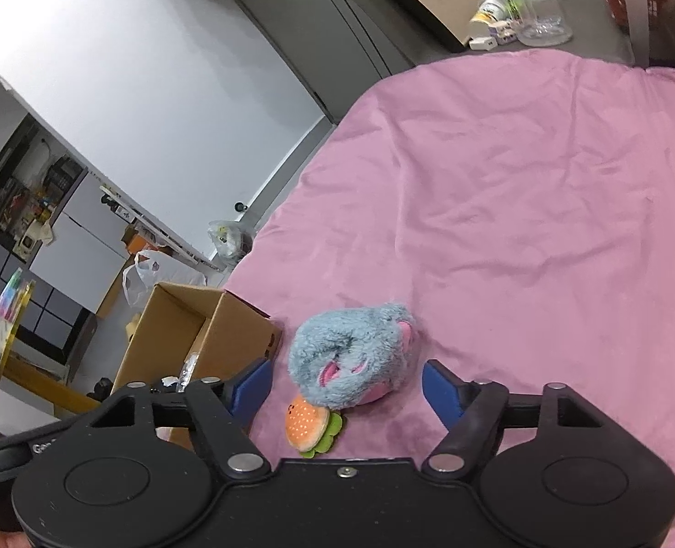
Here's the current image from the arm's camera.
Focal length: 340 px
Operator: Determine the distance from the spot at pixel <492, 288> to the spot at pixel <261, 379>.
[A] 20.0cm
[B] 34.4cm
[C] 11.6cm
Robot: A
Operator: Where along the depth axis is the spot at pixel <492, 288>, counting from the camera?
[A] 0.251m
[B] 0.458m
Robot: A
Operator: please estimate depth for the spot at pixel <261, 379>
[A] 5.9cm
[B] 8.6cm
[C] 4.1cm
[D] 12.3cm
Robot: D
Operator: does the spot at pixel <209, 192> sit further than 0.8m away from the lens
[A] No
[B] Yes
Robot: B
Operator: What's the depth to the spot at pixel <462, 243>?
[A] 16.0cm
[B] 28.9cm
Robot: B
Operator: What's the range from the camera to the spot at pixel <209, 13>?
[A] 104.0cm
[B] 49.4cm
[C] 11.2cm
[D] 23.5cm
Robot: A
